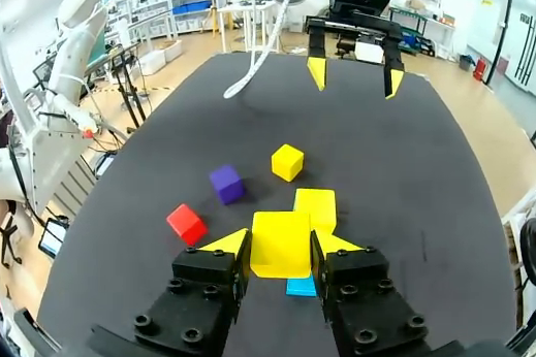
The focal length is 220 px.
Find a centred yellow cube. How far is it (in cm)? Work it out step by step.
Pixel: (287, 159)
Endpoints: (280, 176), (294, 147)
Size in pixels = sqrt((294 - 280)^2 + (176 - 147)^2) = 32 px
True size ≈ 4.1 cm
Depth = focal length * true size / size in pixels = 220 * 4.1 / 32 = 28.2 cm
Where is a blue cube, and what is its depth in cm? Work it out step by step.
Pixel: (225, 180)
Endpoints: (215, 190), (239, 178)
Size in pixels = sqrt((239 - 215)^2 + (190 - 178)^2) = 27 px
True size ≈ 3.1 cm
Depth = focal length * true size / size in pixels = 220 * 3.1 / 27 = 25.3 cm
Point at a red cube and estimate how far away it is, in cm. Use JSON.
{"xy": [184, 221], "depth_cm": 20.4}
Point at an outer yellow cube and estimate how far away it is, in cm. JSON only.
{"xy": [315, 201], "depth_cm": 16.0}
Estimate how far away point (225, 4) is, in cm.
343.0
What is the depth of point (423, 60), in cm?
301.1
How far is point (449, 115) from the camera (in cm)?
41.6
